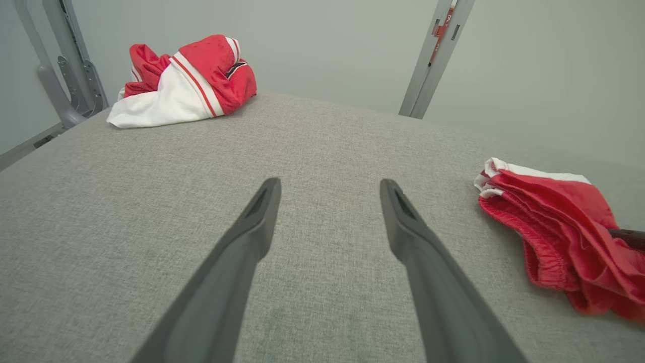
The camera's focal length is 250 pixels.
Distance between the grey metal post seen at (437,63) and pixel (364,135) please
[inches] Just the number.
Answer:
18.2
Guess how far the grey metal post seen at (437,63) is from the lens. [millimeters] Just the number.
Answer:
635
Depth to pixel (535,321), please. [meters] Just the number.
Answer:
0.167
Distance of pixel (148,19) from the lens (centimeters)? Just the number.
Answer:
64.1
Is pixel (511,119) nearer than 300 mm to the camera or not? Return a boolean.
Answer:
False
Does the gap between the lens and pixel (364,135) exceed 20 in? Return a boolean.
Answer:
False
